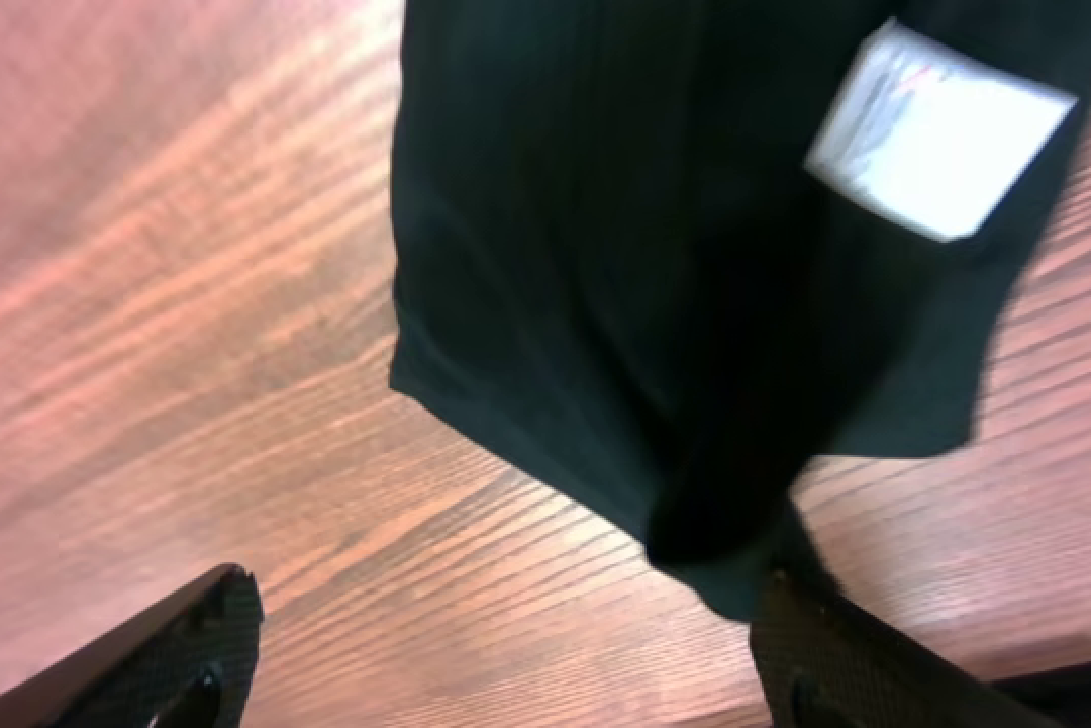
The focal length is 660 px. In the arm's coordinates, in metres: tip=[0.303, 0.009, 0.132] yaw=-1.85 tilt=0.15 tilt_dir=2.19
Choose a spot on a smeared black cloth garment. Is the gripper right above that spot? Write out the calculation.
Smeared black cloth garment: at (679, 326)
Where the gripper would land: (547, 251)
Error right in the image ≈ 0.044 m
Error up in the image ≈ -0.023 m
Image right, in the arm's axes = (cos(yaw), sin(yaw)) = (cos(-1.85), sin(-1.85)) = (-0.276, -0.961)
Image up, in the arm's axes = (-sin(yaw), cos(yaw)) = (0.961, -0.276)
Move = error right × image right + error up × image up = 0.044 × (-0.276, -0.961) + (-0.023) × (0.961, -0.276) = (-0.034, -0.036) m
Target = tip + move = (0.303, 0.009) + (-0.034, -0.036) = (0.269, -0.027) m
Length of the move = √((-0.034)² + (-0.036)²) = 0.050 m
Lined up (within 0.02 m)? 0.050 ≥ 0.02, so no
